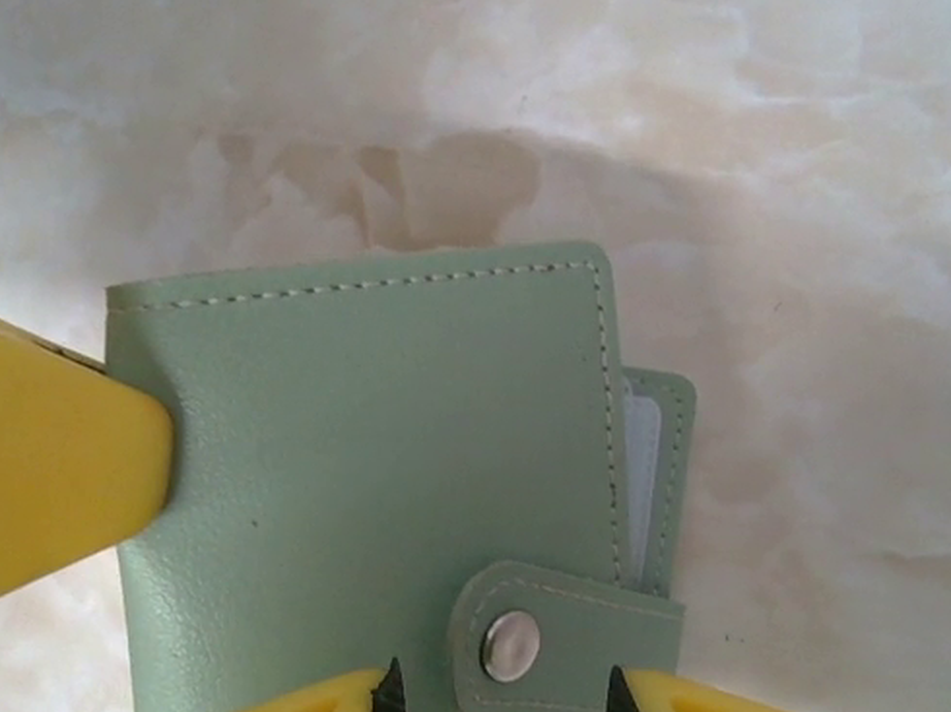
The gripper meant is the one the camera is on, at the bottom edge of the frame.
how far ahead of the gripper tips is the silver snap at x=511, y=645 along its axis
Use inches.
Around 0.4 in to go.
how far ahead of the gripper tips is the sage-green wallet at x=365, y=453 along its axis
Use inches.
Around 0.7 in to go.
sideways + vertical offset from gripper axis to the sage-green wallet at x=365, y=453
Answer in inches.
It's 0.7 in to the left and 1.0 in up in the gripper's frame.
